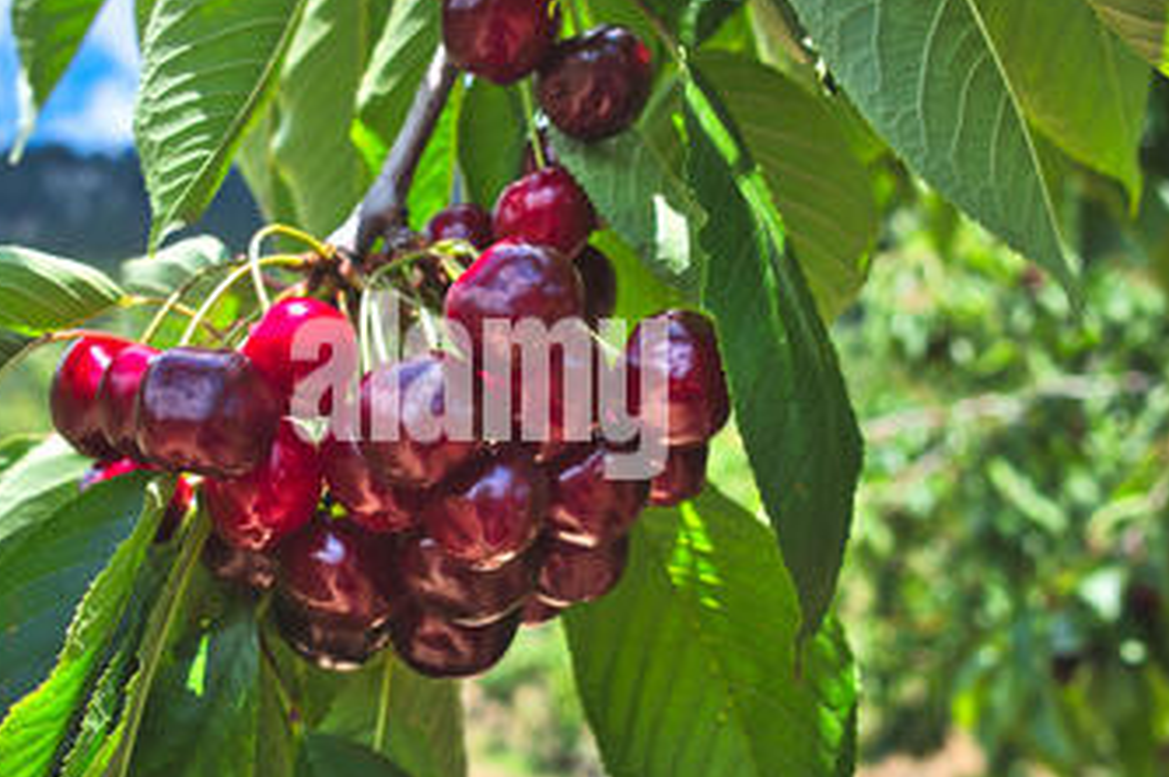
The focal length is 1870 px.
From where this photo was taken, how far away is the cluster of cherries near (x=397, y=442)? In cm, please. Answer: Measured from the camera, the cluster of cherries near (x=397, y=442) is 34.5 cm away.
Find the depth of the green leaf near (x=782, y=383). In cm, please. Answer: The estimated depth of the green leaf near (x=782, y=383) from the camera is 34.0 cm.
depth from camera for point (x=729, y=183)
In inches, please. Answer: The range from the camera to point (x=729, y=183) is 14.3 in.
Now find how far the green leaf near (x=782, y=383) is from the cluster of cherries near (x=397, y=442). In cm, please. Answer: Taking depth into account, the cluster of cherries near (x=397, y=442) and the green leaf near (x=782, y=383) are 7.1 cm apart.
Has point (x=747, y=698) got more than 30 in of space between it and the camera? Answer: Nope
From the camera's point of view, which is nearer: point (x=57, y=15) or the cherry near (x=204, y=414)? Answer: Measured from the camera, the closer of point (x=57, y=15) and the cherry near (x=204, y=414) is the cherry near (x=204, y=414).
